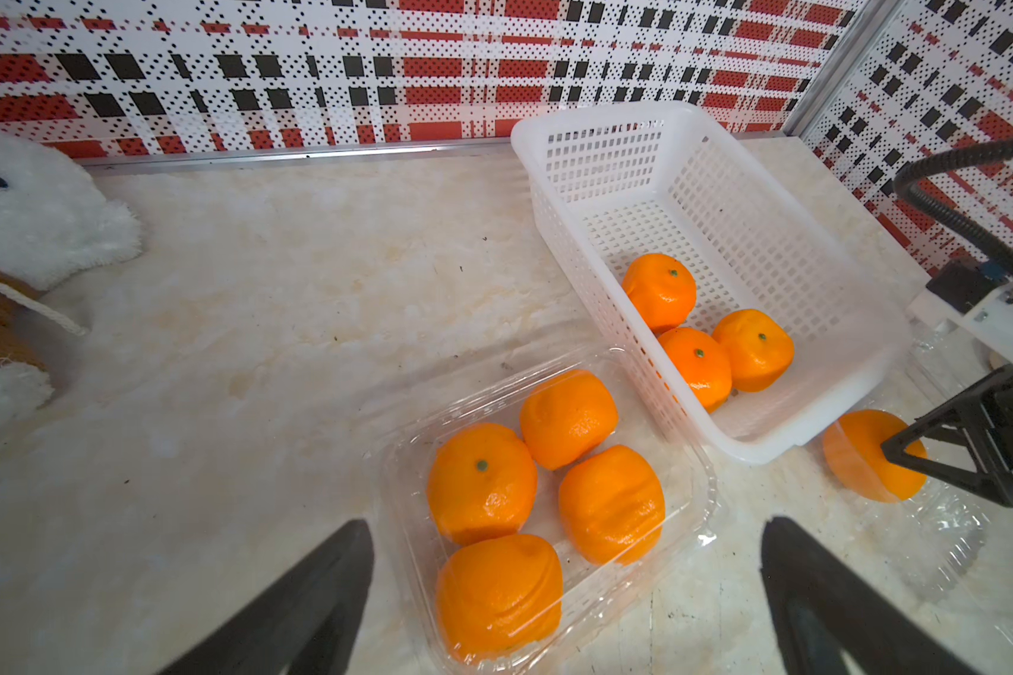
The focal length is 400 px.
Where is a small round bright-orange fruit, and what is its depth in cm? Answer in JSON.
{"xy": [569, 416], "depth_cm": 28.3}
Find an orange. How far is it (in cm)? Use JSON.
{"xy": [482, 475], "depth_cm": 25.6}
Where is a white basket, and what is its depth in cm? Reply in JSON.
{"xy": [644, 178], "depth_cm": 51.4}
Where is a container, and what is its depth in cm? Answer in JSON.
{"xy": [601, 589], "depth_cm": 28.9}
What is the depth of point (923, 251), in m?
0.651
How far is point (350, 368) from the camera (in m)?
0.330
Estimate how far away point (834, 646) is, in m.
0.076
